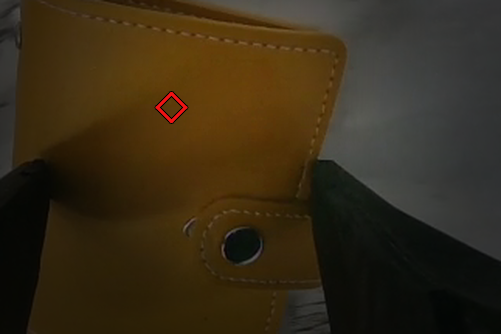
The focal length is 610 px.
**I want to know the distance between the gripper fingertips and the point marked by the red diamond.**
approx 2.3 cm

